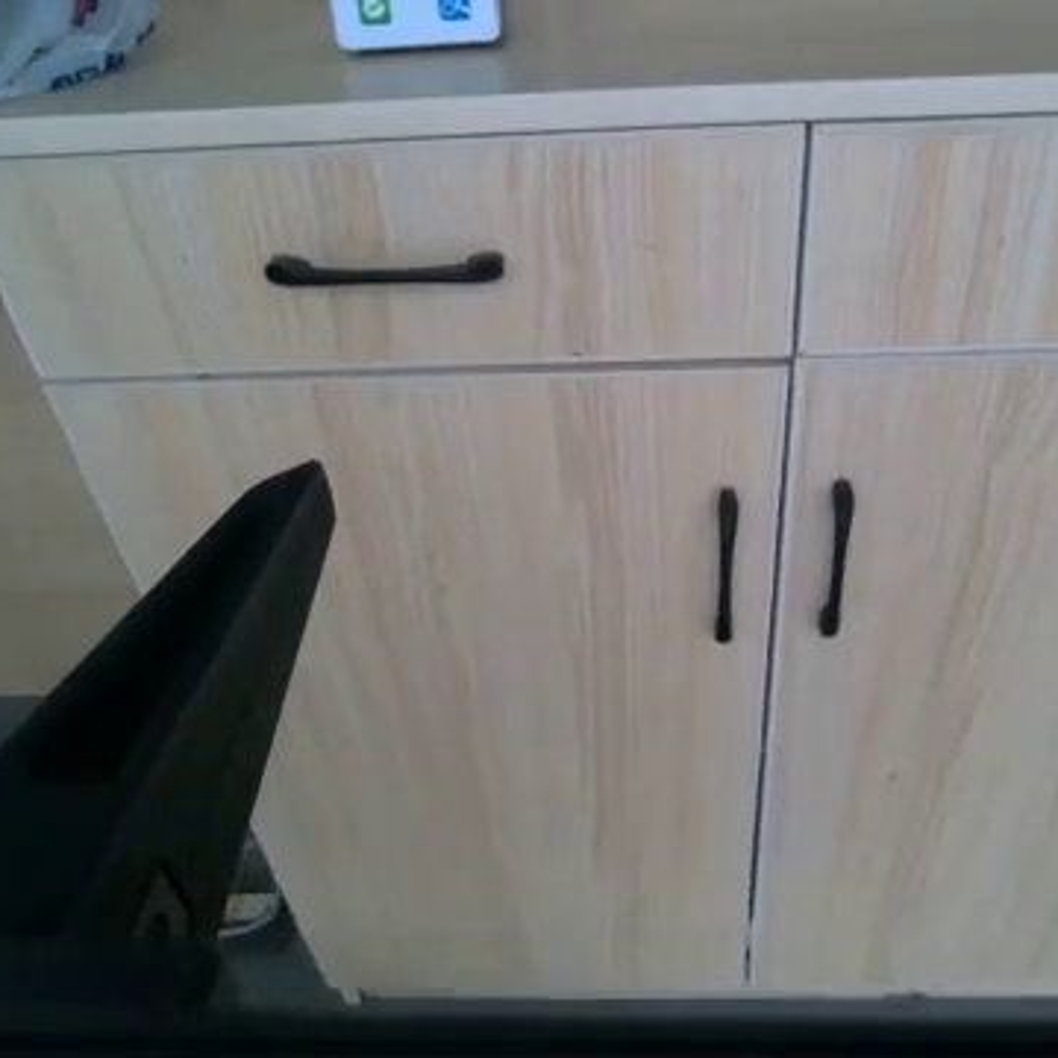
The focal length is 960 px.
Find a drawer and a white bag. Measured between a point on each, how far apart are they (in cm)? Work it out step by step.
Drawer: at (639, 224), depth ≈ 48.3 cm
White bag: at (19, 48), depth ≈ 49.0 cm
Difference in the image plane ≈ 33.3 cm
Depth difference = 49.0 - 48.3 = 0.7 cm
Straight-line distance = √(difference in the image plane² + depth difference²) = √(33.3² + 0.7²) = 33.3 cm
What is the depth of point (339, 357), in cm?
53.2
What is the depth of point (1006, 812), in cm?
79.9
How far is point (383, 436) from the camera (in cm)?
56.7
